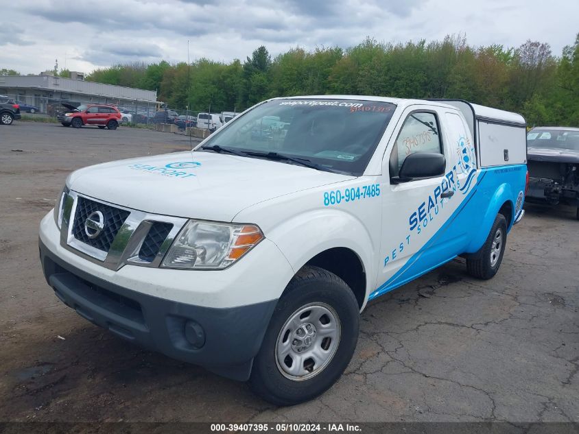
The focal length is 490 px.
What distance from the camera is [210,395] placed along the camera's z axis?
9.91 ft

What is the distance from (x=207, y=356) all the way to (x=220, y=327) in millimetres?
187

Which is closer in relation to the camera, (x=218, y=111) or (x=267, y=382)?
(x=267, y=382)

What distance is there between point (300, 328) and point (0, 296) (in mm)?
2930

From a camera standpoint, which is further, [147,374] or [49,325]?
[49,325]

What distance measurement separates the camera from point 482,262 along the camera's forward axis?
5.42 meters

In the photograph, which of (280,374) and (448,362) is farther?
(448,362)

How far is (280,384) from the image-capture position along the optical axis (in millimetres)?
2779

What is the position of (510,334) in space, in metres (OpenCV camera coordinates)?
(1.88, 1.00, 4.21)

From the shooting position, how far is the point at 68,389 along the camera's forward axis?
298 centimetres

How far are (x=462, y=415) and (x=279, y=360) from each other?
1.18 metres

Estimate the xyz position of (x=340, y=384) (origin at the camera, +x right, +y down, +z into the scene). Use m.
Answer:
(0.33, 1.09, 3.23)

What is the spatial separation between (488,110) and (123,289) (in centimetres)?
438

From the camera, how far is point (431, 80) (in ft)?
161

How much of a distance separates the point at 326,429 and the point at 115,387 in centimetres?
131

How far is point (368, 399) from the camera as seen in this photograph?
3.07 m

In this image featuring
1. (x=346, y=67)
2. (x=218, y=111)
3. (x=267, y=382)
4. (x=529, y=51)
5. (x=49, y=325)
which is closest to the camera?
(x=267, y=382)

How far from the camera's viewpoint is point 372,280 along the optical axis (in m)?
3.42

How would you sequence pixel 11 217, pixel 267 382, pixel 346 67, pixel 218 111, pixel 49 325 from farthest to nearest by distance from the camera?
1. pixel 218 111
2. pixel 346 67
3. pixel 11 217
4. pixel 49 325
5. pixel 267 382

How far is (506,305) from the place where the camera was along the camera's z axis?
4.93 metres

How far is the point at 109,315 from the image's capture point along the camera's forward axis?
2609 millimetres

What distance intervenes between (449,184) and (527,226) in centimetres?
592

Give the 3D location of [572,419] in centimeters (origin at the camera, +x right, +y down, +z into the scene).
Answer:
(172, 123, 301)
